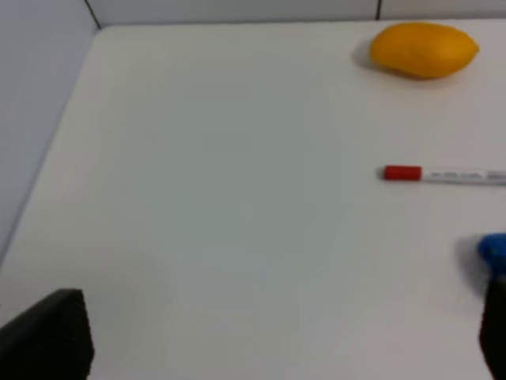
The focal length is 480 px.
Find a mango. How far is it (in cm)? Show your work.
Position in the image: (424, 48)
Endpoints: (368, 51), (478, 51)
Span in the image = 478 - 368 = 110 px
True span ≈ 12.3 cm
Distance from the camera = focal length · true span / span in the image = 480 · 12.3 / 110 = 53.7 cm
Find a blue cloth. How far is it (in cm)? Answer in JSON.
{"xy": [494, 249], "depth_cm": 44.8}
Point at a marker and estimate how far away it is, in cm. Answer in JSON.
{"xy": [443, 173], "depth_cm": 51.1}
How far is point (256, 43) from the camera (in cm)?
64.4
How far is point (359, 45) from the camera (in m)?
0.630
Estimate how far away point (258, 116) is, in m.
0.576
